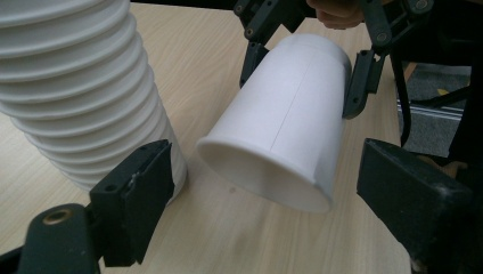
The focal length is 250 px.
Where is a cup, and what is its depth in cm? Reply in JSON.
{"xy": [269, 146], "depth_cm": 10.9}
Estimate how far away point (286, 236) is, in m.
0.203
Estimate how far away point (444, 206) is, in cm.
5.4
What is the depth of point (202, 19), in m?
0.489
